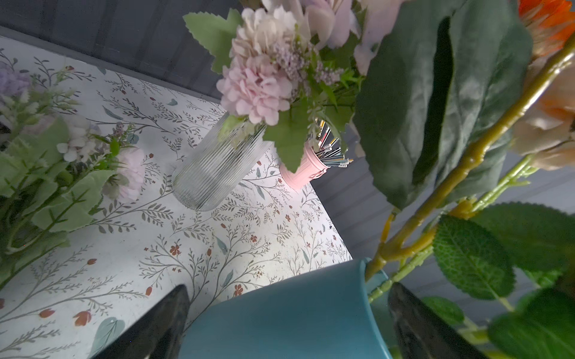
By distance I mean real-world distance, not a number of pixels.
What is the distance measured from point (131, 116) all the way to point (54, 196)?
194 mm

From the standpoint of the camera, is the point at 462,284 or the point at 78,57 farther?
the point at 78,57

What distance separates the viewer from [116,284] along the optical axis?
20.5cm

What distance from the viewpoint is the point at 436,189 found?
0.113m

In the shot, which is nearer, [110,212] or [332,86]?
[332,86]

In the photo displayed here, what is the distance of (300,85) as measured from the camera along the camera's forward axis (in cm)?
11.4

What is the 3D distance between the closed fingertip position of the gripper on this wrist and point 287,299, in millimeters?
72

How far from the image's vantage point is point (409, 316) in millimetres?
79

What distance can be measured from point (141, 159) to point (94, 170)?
0.046 m

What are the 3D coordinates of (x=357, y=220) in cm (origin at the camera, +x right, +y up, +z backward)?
(22.9, -12.8, -66.3)

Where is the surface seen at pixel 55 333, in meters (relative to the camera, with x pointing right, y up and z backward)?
(-0.190, -0.118, -0.164)

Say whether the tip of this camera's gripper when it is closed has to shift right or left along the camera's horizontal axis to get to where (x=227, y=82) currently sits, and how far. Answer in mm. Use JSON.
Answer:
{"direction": "left", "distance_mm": 31}

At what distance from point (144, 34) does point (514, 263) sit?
518 millimetres

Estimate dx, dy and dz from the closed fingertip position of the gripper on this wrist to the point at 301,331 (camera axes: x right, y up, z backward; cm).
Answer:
(0.9, -4.5, -4.0)

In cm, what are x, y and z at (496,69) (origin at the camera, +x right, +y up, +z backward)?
(10.5, 5.2, -10.1)

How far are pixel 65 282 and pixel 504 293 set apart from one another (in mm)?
315

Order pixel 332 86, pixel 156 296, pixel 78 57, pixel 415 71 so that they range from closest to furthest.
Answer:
pixel 415 71, pixel 332 86, pixel 156 296, pixel 78 57

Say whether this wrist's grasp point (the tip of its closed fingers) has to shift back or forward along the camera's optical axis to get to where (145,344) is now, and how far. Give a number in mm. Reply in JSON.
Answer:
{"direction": "back", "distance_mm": 28}

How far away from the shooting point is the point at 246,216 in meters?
0.383

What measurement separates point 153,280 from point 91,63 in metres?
0.334

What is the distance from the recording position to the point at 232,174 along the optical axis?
29.0 centimetres

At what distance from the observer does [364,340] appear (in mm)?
112

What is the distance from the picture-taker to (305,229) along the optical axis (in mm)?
508

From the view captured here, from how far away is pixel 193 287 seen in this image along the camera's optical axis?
0.839ft

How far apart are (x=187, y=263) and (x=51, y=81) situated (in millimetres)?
278

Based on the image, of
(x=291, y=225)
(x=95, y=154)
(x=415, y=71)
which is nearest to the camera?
(x=415, y=71)

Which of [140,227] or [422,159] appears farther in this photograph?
[140,227]
